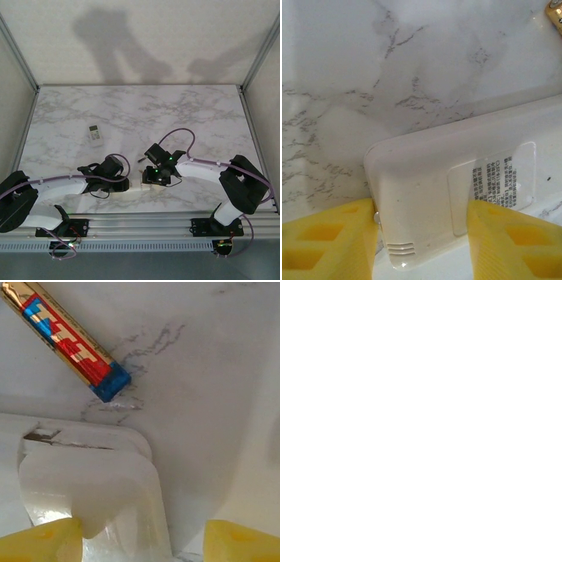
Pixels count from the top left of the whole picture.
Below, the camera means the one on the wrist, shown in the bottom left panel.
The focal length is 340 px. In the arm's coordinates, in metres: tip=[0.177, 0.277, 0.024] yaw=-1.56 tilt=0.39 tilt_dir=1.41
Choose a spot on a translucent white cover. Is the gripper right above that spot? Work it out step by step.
Translucent white cover: at (124, 530)
Going straight down, the gripper lands at: (143, 534)
Offset right in the picture ≈ -0.004 m
Offset up in the picture ≈ 0.003 m
Picture right, in the arm's axes = (cos(yaw), sin(yaw)) = (cos(-1.56), sin(-1.56)) = (0.011, -1.000)
Picture up, in the arm's axes = (-sin(yaw), cos(yaw)) = (1.000, 0.011)
Move = offset right × picture right + offset up × picture up = -0.004 × (0.011, -1.000) + 0.003 × (1.000, 0.011) = (0.003, 0.004) m
Goal = tip + move = (0.177, 0.277) + (0.003, 0.004) = (0.180, 0.281) m
Length of the move = √(0.003² + 0.004²) = 0.005 m
Lined up (within 0.02 m)? 0.005 < 0.02, so yes
